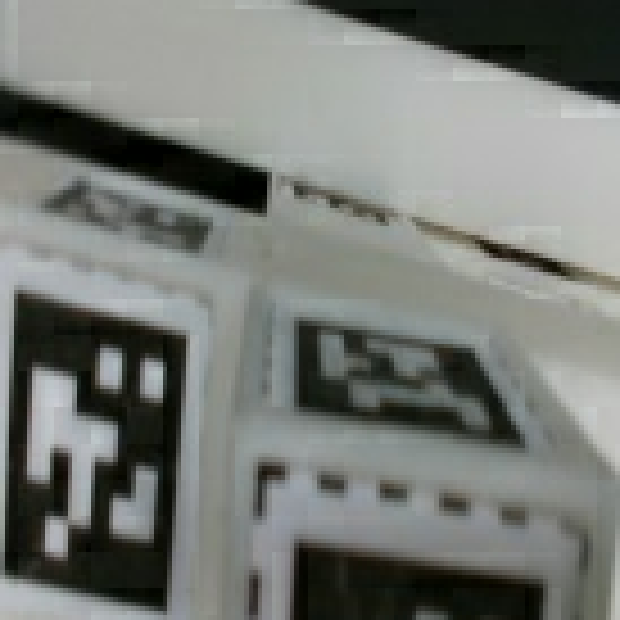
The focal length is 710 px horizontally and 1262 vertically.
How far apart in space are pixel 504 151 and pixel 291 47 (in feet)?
0.149

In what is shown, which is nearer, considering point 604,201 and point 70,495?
point 70,495

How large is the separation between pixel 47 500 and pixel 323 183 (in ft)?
0.245

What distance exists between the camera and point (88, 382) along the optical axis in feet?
0.289

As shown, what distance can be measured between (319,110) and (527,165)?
44mm

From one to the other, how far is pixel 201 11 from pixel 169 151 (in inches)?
0.79

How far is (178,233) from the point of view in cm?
9.4

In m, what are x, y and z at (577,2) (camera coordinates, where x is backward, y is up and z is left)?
(-0.170, 0.041, -0.063)

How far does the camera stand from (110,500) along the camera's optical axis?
3.54 inches

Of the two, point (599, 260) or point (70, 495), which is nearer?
point (70, 495)

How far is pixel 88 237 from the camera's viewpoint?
3.42 inches

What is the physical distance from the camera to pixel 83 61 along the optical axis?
0.147m

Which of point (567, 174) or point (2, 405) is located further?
point (567, 174)

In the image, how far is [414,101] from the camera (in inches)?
5.77

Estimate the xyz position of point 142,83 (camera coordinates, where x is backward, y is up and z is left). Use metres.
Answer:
(-0.147, 0.026, 0.034)

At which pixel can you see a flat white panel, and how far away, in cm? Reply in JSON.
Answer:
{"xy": [391, 101], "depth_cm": 14.7}

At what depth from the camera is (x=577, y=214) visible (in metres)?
0.149

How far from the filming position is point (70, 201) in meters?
0.093
